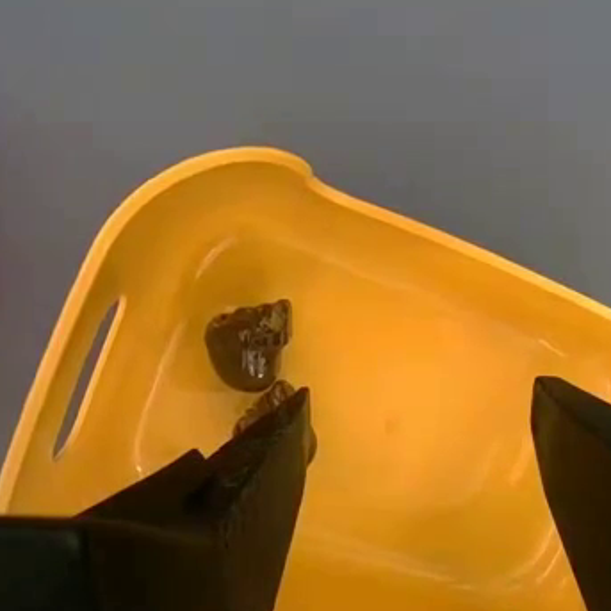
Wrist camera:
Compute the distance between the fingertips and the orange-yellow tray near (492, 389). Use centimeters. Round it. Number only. 7
